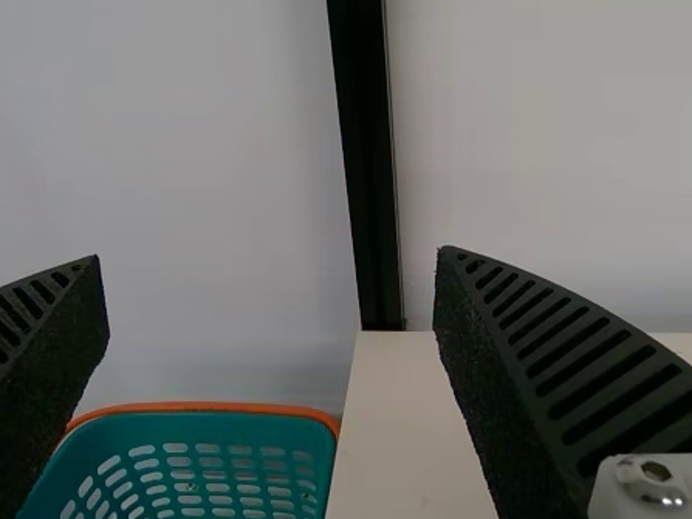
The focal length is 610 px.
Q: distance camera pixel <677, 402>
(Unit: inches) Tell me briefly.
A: Its depth is about 3 inches.
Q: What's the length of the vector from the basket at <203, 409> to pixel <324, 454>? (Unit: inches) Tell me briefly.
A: roughly 5 inches
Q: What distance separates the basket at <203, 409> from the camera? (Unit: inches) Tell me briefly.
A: The camera is 23 inches from the basket at <203, 409>.
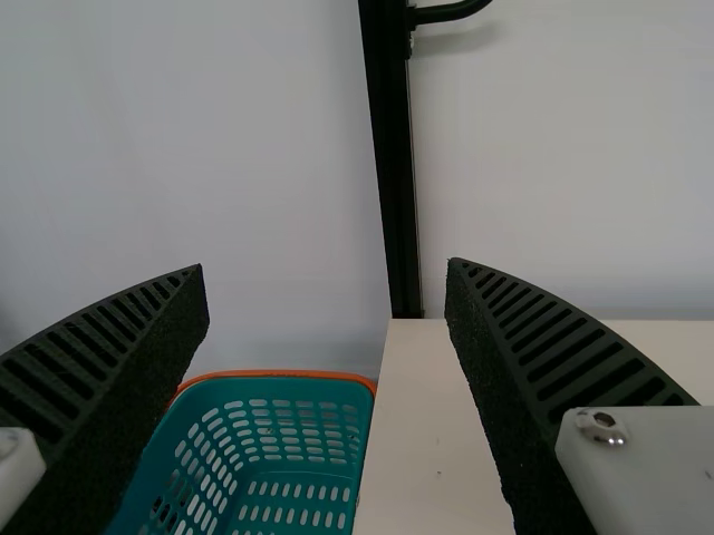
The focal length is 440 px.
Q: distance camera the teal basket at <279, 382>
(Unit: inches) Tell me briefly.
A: Its depth is about 23 inches.
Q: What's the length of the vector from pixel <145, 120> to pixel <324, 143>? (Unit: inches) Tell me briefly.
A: roughly 9 inches
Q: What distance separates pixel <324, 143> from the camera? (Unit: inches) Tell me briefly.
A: The camera is 21 inches from pixel <324, 143>.
